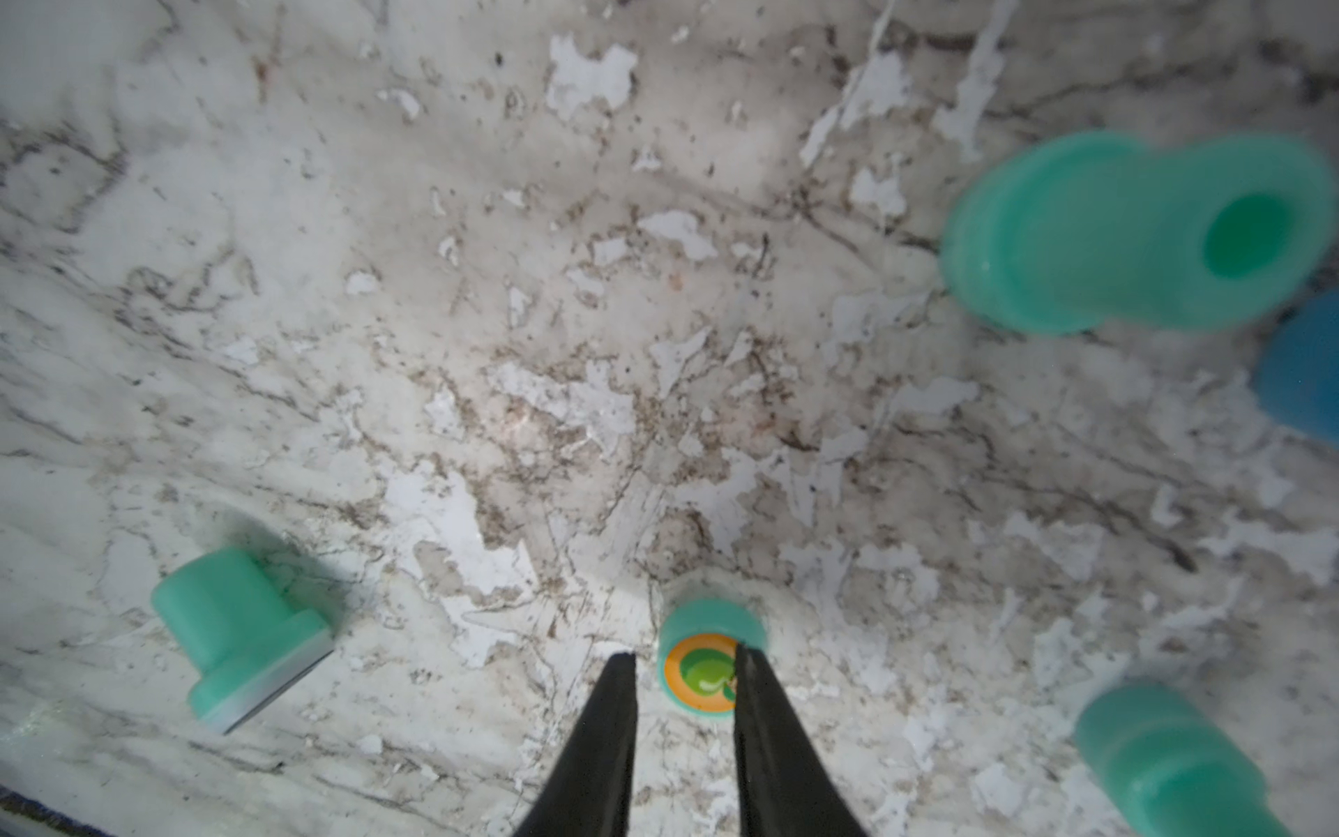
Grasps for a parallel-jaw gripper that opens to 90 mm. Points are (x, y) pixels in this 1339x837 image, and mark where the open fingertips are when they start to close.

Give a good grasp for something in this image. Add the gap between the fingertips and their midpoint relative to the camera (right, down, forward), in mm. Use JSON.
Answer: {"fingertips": [[203, 515], [312, 691]], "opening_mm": 50, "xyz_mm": [-102, 45, 116]}

